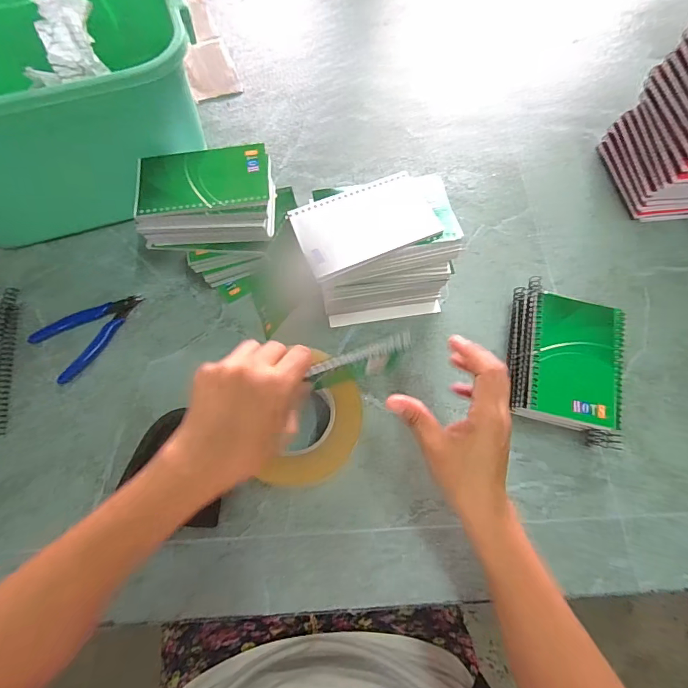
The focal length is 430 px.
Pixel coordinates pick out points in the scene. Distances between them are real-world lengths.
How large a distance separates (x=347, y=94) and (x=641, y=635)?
1.59 m

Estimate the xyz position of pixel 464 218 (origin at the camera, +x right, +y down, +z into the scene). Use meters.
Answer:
(0.158, -0.164, 0.561)

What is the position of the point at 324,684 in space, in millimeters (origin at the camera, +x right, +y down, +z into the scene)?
(-18, 315, 397)

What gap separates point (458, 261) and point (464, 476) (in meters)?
0.31

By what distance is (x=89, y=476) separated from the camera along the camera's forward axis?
0.43m

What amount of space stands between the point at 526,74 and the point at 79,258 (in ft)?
2.32

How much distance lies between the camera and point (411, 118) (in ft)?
2.07

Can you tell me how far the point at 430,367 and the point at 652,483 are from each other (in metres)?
0.25

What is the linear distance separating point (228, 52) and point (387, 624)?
86.2 centimetres

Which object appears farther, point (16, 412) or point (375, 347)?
point (16, 412)

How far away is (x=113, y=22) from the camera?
55.2 centimetres

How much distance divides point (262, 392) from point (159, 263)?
328 millimetres

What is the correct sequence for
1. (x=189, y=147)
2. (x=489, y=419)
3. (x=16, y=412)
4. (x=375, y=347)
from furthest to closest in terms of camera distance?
(x=189, y=147) > (x=16, y=412) > (x=375, y=347) > (x=489, y=419)

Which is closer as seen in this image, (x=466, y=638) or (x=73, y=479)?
(x=73, y=479)

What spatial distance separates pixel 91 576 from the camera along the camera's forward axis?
266mm

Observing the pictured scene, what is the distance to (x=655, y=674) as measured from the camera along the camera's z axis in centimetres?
121.2

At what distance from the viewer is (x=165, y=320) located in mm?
505

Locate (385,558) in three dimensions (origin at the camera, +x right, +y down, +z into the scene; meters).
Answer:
(0.040, 0.203, 0.405)

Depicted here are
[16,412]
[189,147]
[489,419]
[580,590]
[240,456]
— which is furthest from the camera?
[189,147]

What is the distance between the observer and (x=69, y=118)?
470 millimetres

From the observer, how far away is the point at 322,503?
425 mm

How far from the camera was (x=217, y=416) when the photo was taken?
27.8 cm

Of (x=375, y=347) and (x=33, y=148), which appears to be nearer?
(x=375, y=347)
